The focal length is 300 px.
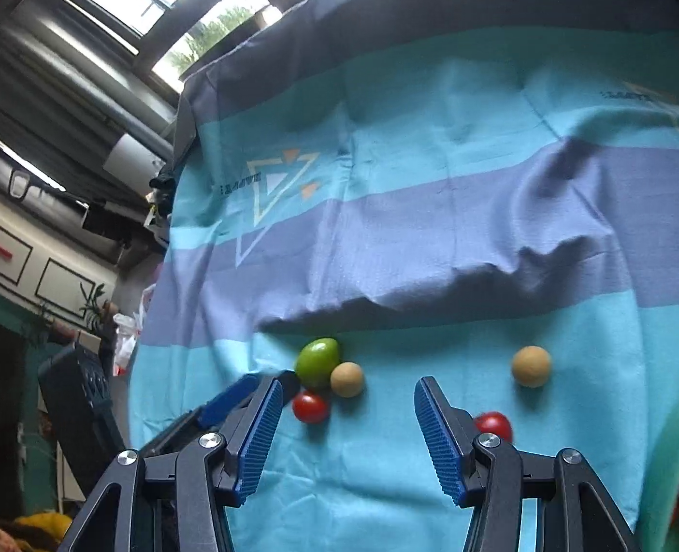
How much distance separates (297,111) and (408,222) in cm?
28.8

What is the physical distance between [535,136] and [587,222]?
0.130m

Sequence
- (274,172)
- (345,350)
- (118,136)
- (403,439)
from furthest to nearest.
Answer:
(118,136) → (274,172) → (345,350) → (403,439)

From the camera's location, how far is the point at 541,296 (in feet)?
0.520

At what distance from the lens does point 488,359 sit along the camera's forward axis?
0.178 m

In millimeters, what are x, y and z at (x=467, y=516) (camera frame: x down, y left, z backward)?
(151, -82, -130)

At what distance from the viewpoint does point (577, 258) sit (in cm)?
14.6

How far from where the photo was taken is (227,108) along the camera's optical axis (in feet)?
1.490

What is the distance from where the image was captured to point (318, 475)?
7.80 inches

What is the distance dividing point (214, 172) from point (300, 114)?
7.05 inches

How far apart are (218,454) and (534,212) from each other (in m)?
0.231

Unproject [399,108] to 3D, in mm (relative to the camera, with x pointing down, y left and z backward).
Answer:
(-220, -75, -340)

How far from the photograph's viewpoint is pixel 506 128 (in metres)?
0.257

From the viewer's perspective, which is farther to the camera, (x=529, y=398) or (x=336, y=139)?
(x=336, y=139)

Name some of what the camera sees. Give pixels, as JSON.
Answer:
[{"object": "green bowl", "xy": [664, 458]}]

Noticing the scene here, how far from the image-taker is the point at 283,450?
0.724 feet

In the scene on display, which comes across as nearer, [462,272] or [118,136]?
[462,272]

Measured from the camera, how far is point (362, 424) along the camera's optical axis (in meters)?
0.204
